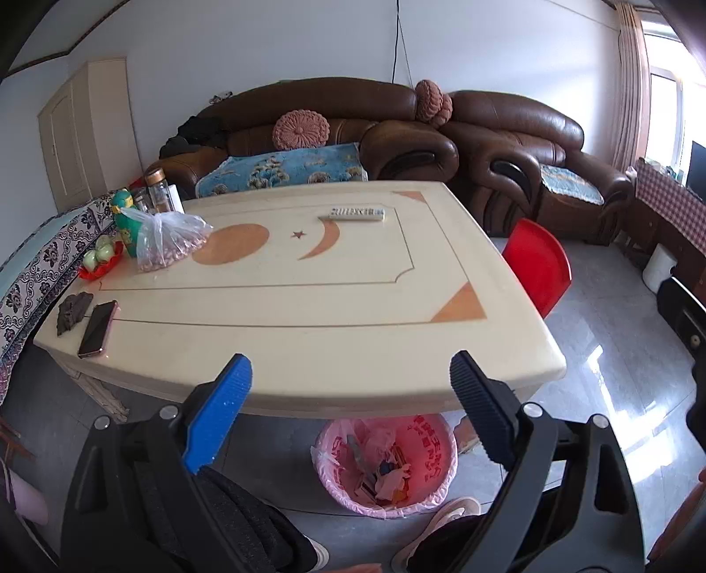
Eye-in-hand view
**Question:** Give the pixel coordinates of the white remote.
**Answer:** (356, 214)

**Question:** Find the red chair and give the pixel.
**Answer:** (538, 264)

**Question:** What's the camera's distance to point (398, 173) (m)? Reply in plain English.
**Answer:** I'd say 1.253 m.

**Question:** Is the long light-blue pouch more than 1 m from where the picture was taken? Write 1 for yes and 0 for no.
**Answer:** There isn't a long light-blue pouch in this view.

**Question:** How far apart are point (323, 221) and point (318, 443) in real space, point to point (m)? Reply in plain English.
**Answer:** It's about 0.514 m.

**Question:** Do you see a cream table anywhere? Write 1 for yes and 0 for no.
**Answer:** 1

**Question:** Figure out whether the pink bag seen at (430, 447) or point (391, 175) is nearer the camera. Reply in plain English.
**Answer:** The pink bag seen at (430, 447) is closer to the camera.

